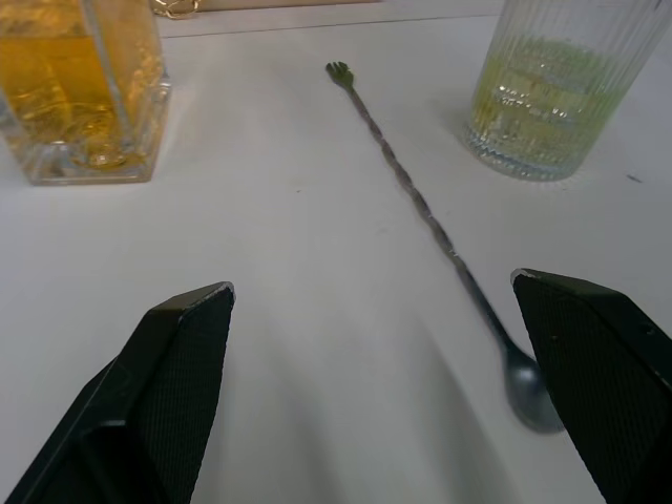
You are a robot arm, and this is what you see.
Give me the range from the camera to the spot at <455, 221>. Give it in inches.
7.6
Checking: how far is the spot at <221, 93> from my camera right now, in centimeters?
26.3
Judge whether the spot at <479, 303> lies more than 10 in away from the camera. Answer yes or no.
no
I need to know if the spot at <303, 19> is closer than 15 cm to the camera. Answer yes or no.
no
